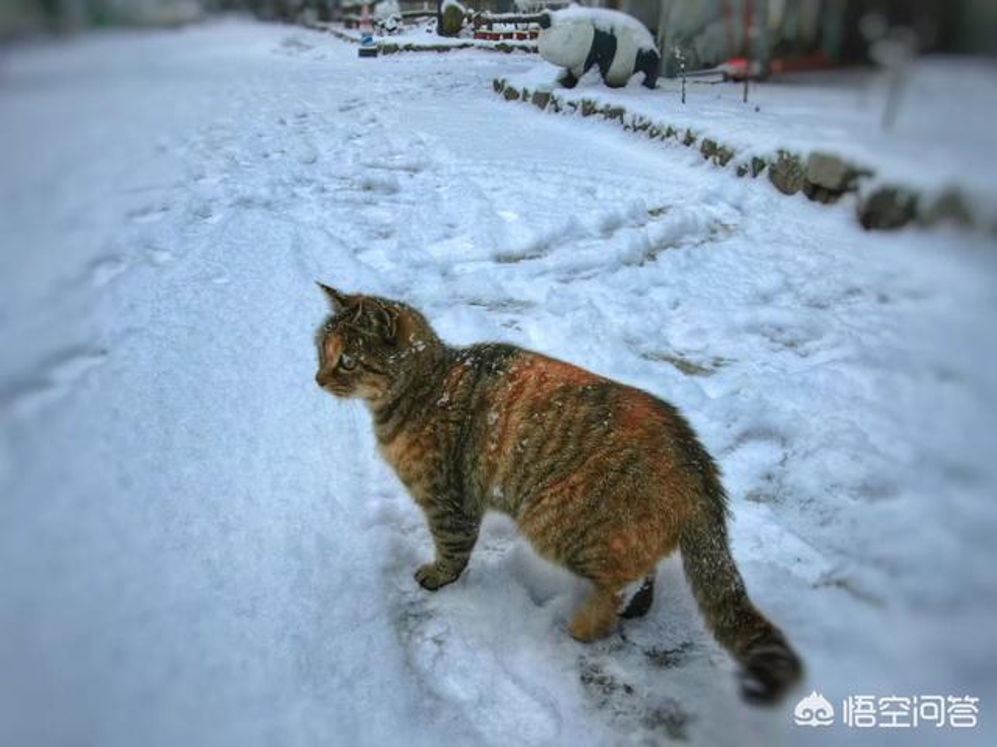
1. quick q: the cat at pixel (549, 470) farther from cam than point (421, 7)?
No.
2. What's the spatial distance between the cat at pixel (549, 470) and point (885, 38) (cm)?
My estimate is 44.6 centimeters.
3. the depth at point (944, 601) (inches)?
Approximately 11.4 inches.
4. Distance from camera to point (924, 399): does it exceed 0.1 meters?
Yes.
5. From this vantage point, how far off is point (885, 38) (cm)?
The depth is 31.0 centimeters.
